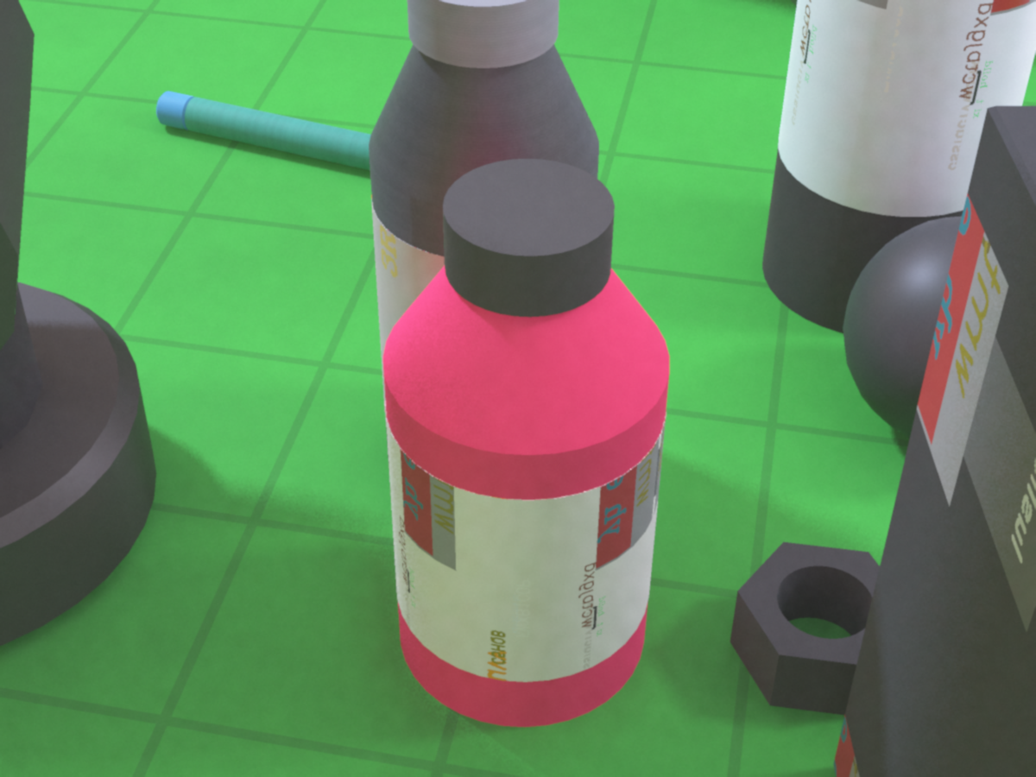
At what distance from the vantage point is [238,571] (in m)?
0.359

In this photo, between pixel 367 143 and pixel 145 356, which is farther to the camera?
pixel 367 143

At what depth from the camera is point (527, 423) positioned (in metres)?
0.275

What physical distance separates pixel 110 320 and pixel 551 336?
195mm

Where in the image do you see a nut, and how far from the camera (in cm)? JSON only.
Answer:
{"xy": [791, 652], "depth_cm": 32.0}

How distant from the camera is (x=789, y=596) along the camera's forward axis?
0.343m

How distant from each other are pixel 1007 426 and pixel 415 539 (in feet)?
0.420

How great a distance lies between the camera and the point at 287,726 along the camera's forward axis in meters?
0.326

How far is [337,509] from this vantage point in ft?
1.227

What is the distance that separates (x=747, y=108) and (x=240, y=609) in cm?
25.7

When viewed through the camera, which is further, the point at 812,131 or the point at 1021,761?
the point at 812,131

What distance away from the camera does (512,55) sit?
30.2 centimetres

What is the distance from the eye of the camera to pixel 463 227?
268mm

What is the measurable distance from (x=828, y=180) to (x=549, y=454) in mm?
159

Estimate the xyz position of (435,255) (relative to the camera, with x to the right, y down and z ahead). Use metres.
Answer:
(-0.017, -0.027, 0.322)

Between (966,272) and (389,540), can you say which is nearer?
(966,272)

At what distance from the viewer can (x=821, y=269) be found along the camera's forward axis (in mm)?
418

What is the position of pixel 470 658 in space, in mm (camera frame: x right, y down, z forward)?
(-9, 54, 315)
